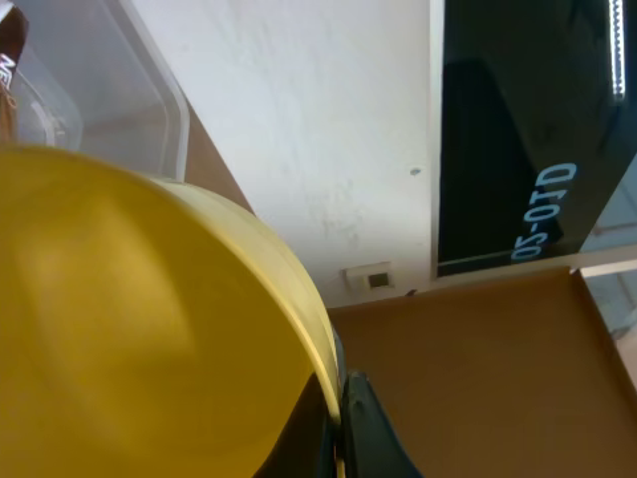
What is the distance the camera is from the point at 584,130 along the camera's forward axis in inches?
30.65

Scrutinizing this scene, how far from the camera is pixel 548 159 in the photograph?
83.8cm

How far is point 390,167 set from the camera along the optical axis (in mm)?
817

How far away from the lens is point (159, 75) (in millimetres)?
333

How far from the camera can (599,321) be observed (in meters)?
1.11

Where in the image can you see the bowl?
(90, 306)

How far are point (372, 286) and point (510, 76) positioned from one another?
697mm

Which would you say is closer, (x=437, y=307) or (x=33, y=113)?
(x=33, y=113)

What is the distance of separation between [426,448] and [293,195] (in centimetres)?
70.0

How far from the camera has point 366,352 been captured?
1228 mm

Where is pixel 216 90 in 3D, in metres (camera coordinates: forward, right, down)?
(0.642, -0.148, -0.218)

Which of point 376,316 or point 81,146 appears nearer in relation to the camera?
point 81,146

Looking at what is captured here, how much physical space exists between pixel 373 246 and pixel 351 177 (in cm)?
26.5

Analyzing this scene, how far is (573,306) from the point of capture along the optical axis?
1153 mm

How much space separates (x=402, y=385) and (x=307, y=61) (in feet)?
2.86

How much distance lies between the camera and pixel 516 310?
46.76 inches

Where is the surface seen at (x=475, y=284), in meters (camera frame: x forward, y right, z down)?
(1.262, 0.471, 0.137)

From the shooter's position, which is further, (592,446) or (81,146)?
(592,446)
